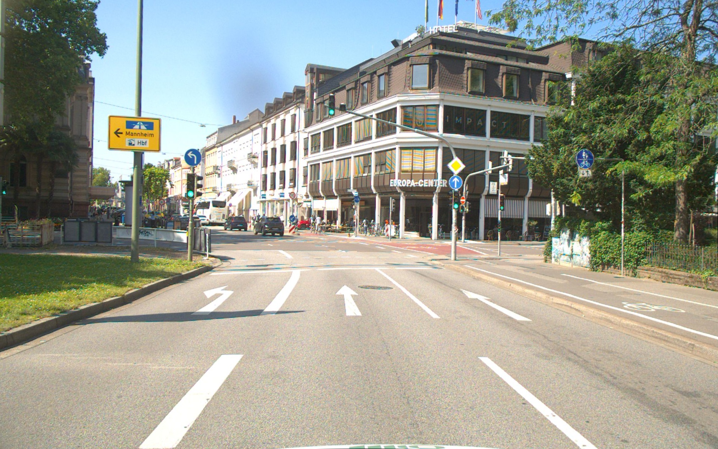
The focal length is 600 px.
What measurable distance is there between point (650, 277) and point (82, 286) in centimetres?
1513

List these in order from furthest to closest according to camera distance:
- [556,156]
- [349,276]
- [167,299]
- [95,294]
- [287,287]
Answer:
[556,156], [349,276], [287,287], [167,299], [95,294]

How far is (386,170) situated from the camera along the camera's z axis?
52593mm

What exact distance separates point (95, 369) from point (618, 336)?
280 inches

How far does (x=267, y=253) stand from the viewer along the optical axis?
91.6ft

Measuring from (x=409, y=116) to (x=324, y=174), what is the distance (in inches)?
565

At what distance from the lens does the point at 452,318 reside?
10085 mm

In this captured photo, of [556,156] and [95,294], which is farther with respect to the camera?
[556,156]

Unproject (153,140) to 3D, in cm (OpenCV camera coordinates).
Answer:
(-650, -236, 1859)

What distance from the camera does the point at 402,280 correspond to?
16.9m

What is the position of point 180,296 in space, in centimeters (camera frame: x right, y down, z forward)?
(-389, 151, 1276)

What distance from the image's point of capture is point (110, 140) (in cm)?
1820

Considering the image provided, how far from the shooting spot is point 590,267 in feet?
71.8

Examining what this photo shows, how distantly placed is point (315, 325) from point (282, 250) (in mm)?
21673

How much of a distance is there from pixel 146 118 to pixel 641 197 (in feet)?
53.1

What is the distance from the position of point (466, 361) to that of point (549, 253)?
789 inches

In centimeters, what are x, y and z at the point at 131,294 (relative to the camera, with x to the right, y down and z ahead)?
(-471, 141, 1216)

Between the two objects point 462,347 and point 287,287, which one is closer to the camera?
point 462,347

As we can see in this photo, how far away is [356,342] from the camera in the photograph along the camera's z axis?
25.1 feet

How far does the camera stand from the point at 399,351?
7250mm

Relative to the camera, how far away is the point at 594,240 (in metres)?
21.3

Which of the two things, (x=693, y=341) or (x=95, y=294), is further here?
(x=95, y=294)

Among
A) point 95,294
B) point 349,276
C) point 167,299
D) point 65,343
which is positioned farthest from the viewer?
point 349,276
